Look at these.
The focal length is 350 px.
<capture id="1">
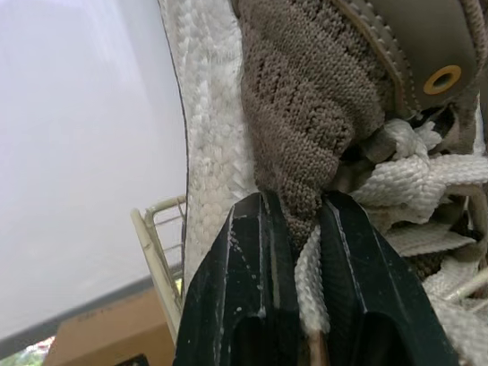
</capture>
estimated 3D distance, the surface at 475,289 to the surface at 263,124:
8.1 cm
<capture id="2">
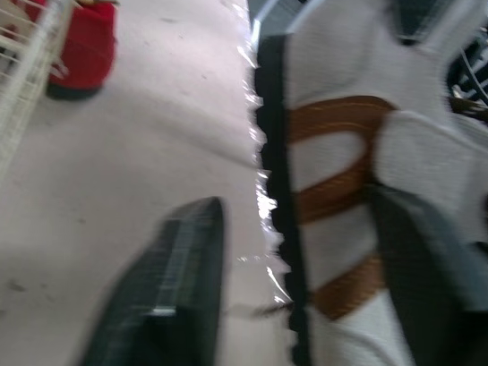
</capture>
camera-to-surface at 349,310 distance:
9.9 cm
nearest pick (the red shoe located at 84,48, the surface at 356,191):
the surface at 356,191
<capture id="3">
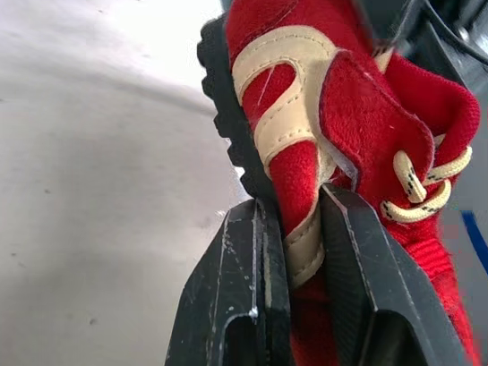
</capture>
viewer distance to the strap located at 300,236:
8.2 cm
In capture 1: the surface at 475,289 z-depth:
10.2 cm
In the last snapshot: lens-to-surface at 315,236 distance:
8.3 cm
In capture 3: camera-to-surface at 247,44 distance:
9.8 cm
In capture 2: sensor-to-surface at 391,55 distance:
10.0 cm
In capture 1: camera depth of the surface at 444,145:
9.3 cm
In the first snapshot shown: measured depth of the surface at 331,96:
7.1 cm
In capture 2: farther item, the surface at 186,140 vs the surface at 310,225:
the surface at 186,140
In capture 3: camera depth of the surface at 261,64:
9.4 cm
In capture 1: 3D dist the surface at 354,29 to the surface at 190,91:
6.1 cm
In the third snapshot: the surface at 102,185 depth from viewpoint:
21.3 cm
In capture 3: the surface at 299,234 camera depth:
8.2 cm
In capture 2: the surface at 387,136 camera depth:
9.8 cm
